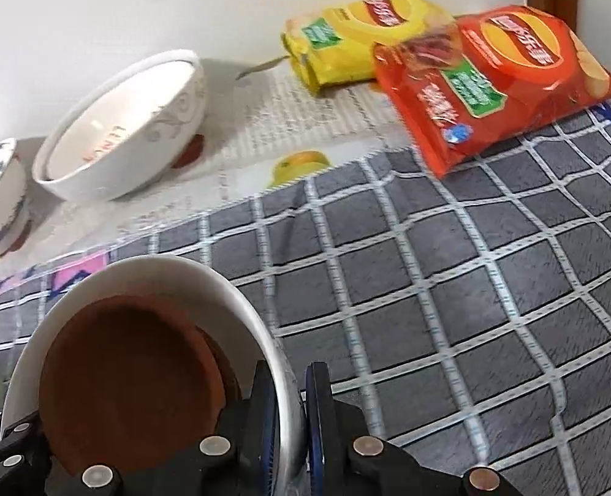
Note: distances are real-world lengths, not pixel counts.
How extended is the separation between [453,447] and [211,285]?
124 mm

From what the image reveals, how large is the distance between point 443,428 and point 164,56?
423mm

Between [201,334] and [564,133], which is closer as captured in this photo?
[201,334]

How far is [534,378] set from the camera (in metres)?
0.142

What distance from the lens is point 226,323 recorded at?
121 millimetres

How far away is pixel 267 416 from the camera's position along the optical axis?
87mm

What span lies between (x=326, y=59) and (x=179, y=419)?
11.65 inches

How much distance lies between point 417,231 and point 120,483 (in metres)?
0.194

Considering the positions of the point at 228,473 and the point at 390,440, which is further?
the point at 390,440

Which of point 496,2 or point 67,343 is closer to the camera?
point 67,343

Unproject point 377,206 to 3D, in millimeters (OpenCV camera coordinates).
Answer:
(46, -27, 236)

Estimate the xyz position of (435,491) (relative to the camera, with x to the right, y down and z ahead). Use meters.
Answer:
(0.028, 0.051, 0.064)

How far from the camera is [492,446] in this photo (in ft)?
0.450

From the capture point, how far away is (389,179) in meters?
0.243

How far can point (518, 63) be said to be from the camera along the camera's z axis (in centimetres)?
21.4

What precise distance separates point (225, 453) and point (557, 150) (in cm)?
28.5

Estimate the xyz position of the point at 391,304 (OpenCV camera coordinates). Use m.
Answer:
(0.047, 0.030, 0.199)

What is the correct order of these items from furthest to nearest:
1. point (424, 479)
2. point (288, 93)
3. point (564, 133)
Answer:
point (288, 93) > point (564, 133) > point (424, 479)

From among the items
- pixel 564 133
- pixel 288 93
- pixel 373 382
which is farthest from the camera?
pixel 288 93

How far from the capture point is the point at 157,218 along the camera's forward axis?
0.283m

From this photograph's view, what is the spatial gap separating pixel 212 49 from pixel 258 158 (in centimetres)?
19.7

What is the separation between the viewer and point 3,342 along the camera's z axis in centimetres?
26.5

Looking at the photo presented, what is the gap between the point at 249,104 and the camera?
14.24 inches
